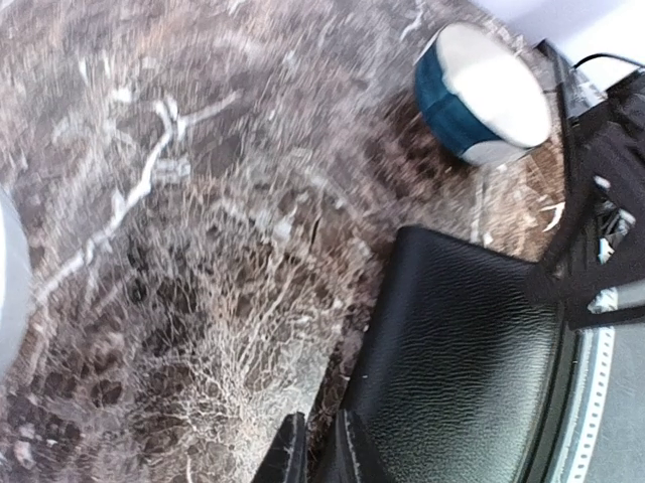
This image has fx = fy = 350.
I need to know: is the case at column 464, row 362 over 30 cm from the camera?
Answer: nope
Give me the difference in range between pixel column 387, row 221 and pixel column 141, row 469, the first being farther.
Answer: 8.0 cm behind.
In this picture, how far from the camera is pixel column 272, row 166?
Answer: Depth: 20.4 cm.
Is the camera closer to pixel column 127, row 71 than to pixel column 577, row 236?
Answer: nope
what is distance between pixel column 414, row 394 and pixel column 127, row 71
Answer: Close to 26.5 cm.
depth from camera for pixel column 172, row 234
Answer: It's roughly 17.6 cm from the lens.
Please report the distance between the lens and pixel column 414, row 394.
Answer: The camera is 16.2 cm from pixel column 414, row 394.
